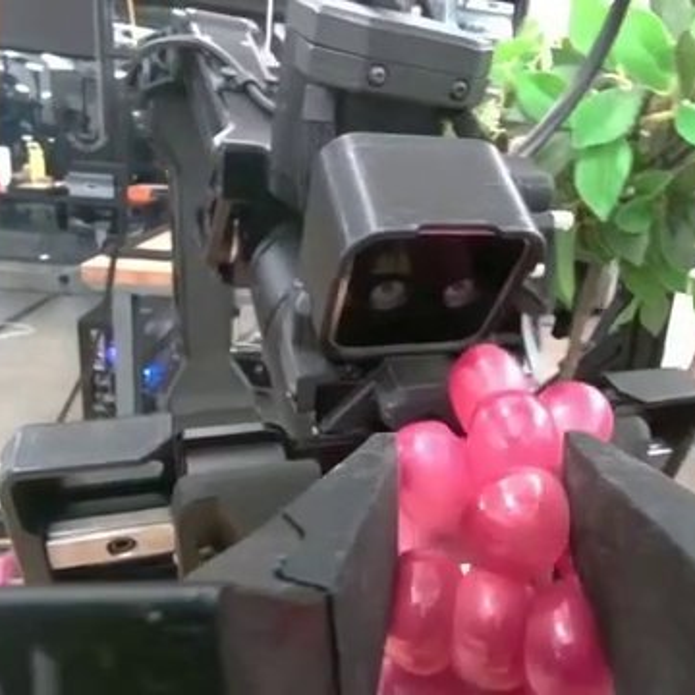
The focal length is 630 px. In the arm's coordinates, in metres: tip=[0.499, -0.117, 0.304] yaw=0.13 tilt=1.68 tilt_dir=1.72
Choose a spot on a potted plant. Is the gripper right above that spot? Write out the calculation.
Potted plant: pixel (692, 128)
Spot straight below the gripper: (479, 462)
Offset right in the image ≈ 0.089 m
Offset up in the image ≈ 0.163 m
Image right, in the arm's axes = (cos(yaw), sin(yaw)) = (cos(0.13), sin(0.13)) = (0.992, 0.130)
Image up, in the arm's axes = (-sin(yaw), cos(yaw)) = (-0.130, 0.992)
Move = offset right × image right + offset up × image up = 0.089 × (0.992, 0.130) + 0.163 × (-0.130, 0.992) = (0.067, 0.173) m
New position = tip + move = (0.499, -0.117) + (0.067, 0.173) = (0.566, 0.056) m
Distance to move = √(0.067² + 0.173²) = 0.186 m
Lined up (within 0.02 m)? 0.186 ≥ 0.02, so no
